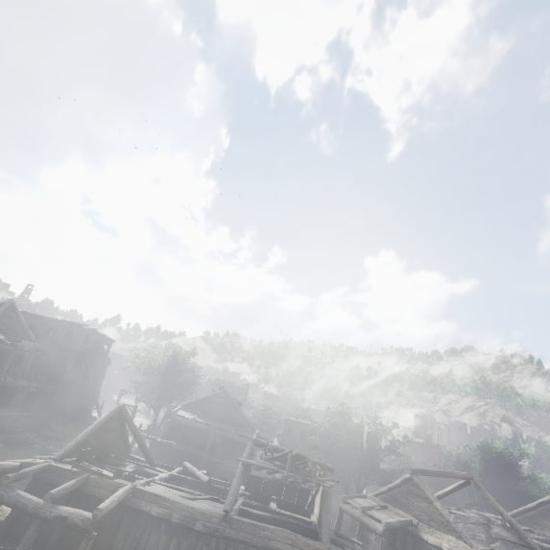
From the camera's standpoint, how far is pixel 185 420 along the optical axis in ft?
99.0

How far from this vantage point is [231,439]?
2984 centimetres

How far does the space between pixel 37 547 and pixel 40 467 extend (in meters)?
3.10

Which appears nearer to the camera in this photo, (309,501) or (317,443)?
(309,501)

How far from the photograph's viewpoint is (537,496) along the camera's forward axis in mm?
31520

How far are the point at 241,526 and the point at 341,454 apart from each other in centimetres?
2406

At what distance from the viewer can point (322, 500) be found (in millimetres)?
15666

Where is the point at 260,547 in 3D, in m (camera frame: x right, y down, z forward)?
(-0.65, 11.64, 12.73)

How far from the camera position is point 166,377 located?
4299 cm

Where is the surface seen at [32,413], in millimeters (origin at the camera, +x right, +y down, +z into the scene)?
(-20979, 12033, 25220)

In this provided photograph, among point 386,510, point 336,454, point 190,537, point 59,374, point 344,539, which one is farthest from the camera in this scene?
point 336,454

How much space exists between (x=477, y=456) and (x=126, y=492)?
36480 millimetres

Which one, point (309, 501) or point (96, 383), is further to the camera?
point (96, 383)

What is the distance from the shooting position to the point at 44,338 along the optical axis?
105ft

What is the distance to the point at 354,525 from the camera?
3104 cm

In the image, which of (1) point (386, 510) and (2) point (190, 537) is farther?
(1) point (386, 510)

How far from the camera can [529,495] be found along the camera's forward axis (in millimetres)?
31982

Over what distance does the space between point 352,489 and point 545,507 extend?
21306 mm

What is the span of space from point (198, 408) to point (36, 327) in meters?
19.8

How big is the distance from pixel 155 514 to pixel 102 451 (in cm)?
527

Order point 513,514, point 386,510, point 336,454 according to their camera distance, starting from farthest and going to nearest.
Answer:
point 336,454 → point 513,514 → point 386,510

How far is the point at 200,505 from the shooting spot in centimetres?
1426

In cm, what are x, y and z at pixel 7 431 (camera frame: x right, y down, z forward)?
(-2042, 1201, 2215)
